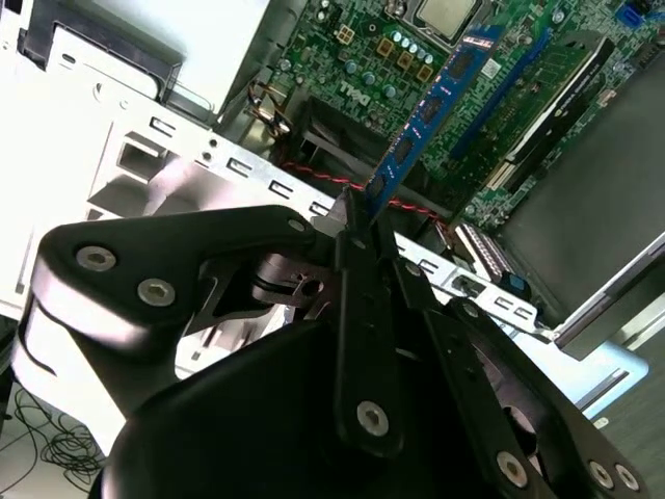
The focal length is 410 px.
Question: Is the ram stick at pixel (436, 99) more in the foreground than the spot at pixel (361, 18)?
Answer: Yes

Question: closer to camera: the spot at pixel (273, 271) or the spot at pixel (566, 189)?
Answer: spot at pixel (273, 271)

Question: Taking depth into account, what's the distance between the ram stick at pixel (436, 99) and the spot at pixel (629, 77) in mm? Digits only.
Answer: 275

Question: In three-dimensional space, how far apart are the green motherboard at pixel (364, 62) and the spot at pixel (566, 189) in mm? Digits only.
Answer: 191

